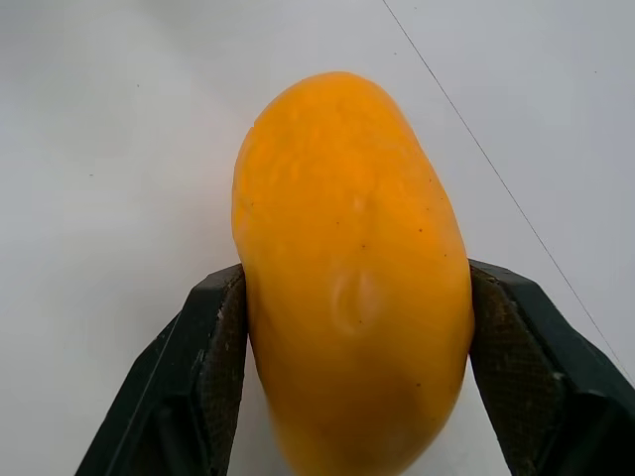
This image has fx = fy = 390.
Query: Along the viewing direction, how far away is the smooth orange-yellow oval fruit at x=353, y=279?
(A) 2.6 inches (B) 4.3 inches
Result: (A) 2.6 inches
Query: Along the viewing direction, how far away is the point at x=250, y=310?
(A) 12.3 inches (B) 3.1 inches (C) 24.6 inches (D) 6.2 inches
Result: (B) 3.1 inches
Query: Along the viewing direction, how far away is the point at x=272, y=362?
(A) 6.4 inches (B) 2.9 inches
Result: (B) 2.9 inches
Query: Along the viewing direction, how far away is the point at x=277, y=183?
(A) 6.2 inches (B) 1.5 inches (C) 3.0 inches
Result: (C) 3.0 inches
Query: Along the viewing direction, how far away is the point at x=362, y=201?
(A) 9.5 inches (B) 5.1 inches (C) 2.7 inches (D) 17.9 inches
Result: (C) 2.7 inches
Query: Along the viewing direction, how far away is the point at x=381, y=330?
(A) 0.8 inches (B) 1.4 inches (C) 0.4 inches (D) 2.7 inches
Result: (D) 2.7 inches
